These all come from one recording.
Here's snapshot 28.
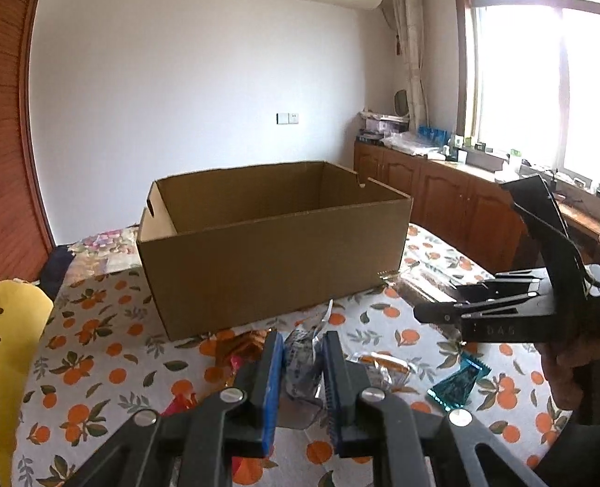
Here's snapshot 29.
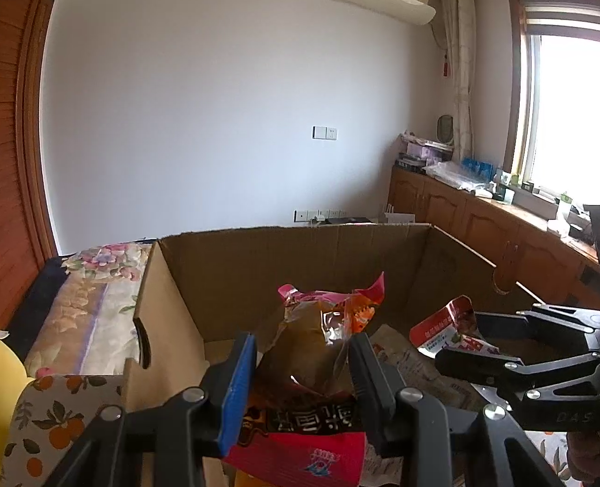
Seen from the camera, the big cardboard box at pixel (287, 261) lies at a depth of 0.272 m.
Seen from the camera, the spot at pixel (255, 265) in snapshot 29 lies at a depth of 0.262 m.
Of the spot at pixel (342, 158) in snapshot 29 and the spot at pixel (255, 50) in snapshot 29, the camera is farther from the spot at pixel (342, 158) in snapshot 29.
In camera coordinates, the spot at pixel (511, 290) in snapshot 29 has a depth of 0.210 m.
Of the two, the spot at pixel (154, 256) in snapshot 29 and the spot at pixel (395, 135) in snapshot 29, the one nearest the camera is the spot at pixel (154, 256) in snapshot 29.
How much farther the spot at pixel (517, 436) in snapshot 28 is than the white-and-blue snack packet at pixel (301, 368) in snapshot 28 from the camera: 0.051 m.
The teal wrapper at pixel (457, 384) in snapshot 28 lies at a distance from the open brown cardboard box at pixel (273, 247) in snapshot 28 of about 0.218 m.
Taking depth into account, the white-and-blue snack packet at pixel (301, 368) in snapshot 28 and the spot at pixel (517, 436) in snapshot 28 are 0.236 m apart.
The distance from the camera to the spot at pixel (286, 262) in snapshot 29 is 0.271 m.
